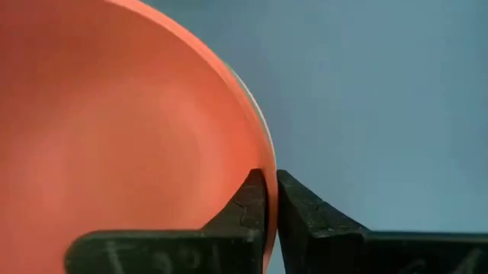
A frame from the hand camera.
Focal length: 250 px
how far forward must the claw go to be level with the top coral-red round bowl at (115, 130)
2.1 cm
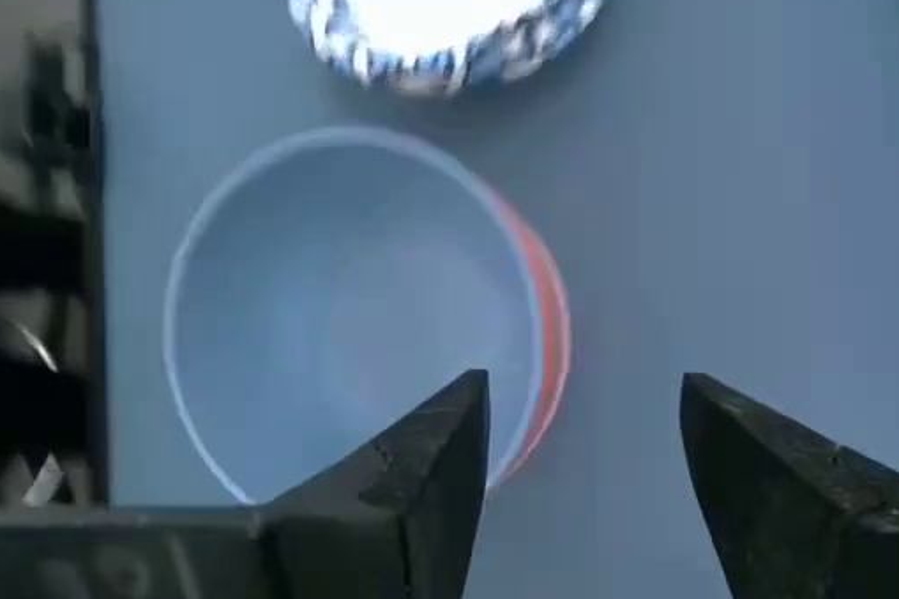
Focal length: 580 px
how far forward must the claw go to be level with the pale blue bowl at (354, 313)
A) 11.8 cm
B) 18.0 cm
B
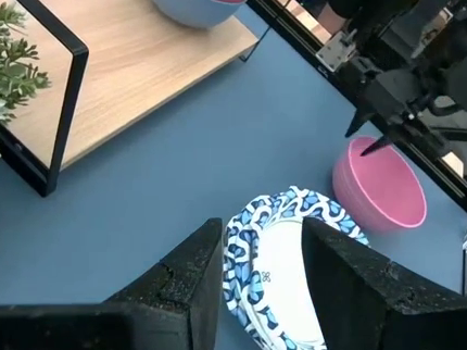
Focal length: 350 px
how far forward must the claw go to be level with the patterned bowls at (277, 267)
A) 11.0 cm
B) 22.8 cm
B
